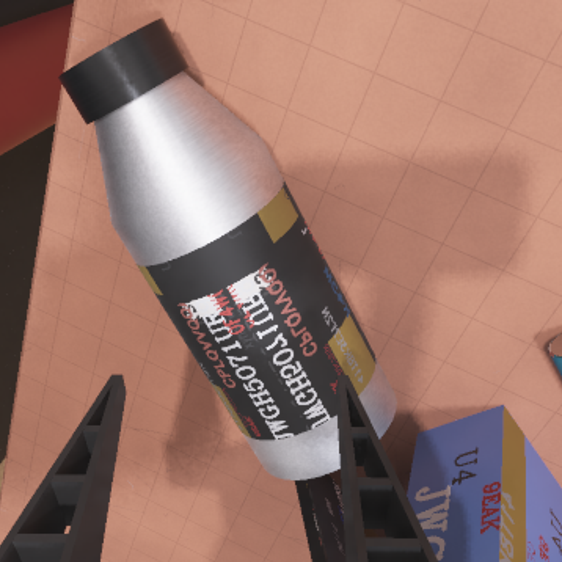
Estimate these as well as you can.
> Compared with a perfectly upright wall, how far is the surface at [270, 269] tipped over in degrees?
40
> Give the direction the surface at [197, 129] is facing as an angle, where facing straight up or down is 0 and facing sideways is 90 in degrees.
61
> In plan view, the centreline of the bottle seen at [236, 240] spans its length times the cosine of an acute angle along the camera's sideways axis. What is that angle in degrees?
62
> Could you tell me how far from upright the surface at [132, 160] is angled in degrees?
68
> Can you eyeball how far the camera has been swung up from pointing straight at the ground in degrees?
34
